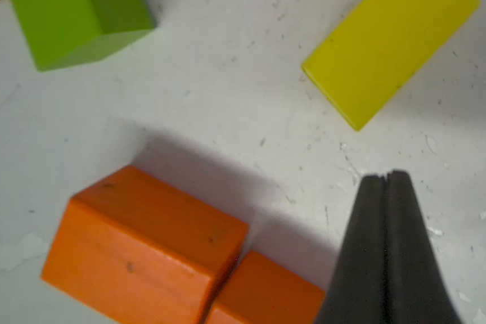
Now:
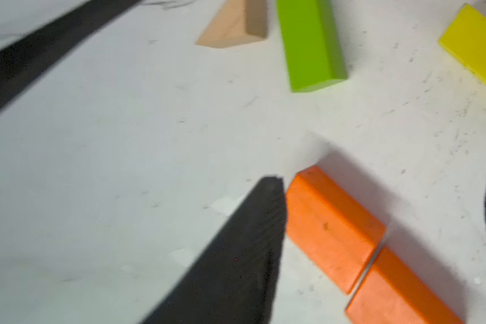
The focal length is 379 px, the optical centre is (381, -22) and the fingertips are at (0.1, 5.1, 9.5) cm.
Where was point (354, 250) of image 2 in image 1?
[180, 290]
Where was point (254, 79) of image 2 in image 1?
[5, 59]
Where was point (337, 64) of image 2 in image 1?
[133, 10]
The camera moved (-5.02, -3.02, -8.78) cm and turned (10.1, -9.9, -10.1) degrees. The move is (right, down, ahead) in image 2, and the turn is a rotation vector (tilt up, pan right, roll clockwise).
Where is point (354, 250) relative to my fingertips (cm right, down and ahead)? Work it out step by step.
In image 1: (180, 290)
Lens distortion: small
With the camera's turn undone = (180, 290) rotated by (-10.1, 9.9, 10.1) degrees = (173, 343)
Shift in x = 173 - 354 = -181 px
Pixels from centre = 173 - 381 = -208 px
Depth = (focal length × move right - pixels from centre × move ahead) / shift = (379 × (-5.02) - (-208) × (-8.78)) / (-181) = (-1902.58 - 1826.24) / (-181) = -3728.82 / (-181) = 20.6 cm
Right of the camera ≈ -1.5 cm
Down from the camera ≈ 13.8 cm
Offset = (right, down, depth) - fingertips = (-1.5, 13.8, 20.6) - (0.1, 5.1, 9.5) = (-1.6, 8.7, 11.1) cm
Between the fingers? no
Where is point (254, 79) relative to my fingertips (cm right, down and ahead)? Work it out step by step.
In image 1: (5, 59)
Lens distortion: small
With the camera's turn undone = (5, 59) rotated by (-10.1, 9.9, 10.1) degrees = (94, 59)
Shift in x = 94 - 254 = -160 px
Pixels from centre = 94 - 381 = -287 px
Depth = (focal length × move right - pixels from centre × move ahead) / shift = (379 × (-5.02) - (-287) × (-8.78)) / (-160) = (-1902.58 - 2519.86) / (-160) = -4422.44 / (-160) = 27.6 cm
Right of the camera ≈ -9.2 cm
Down from the camera ≈ 6.8 cm
Offset = (right, down, depth) - fingertips = (-9.2, 6.8, 27.6) - (0.1, 5.1, 9.5) = (-9.3, 1.7, 18.1) cm
Between the fingers? no
